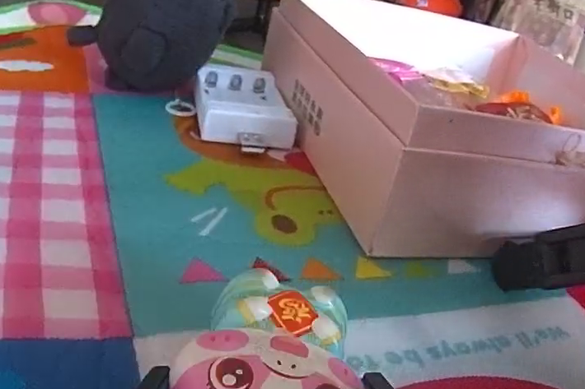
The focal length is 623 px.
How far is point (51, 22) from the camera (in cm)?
42.9
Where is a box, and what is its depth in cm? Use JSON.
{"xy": [427, 156], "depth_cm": 22.6}
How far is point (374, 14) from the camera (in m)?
0.384
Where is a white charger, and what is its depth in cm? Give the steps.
Position in the image: (247, 111)
Opposite edges: (194, 100), (293, 114)
Size in pixels = √((293 − 194)² + (114 − 100)²) = 100 px
True size ≈ 5.2 cm
Depth = focal length × true size ÷ size in pixels = 623 × 5.2 ÷ 100 = 32.4 cm
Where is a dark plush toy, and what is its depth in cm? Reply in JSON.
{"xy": [164, 22], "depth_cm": 30.1}
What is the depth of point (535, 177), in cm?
24.6
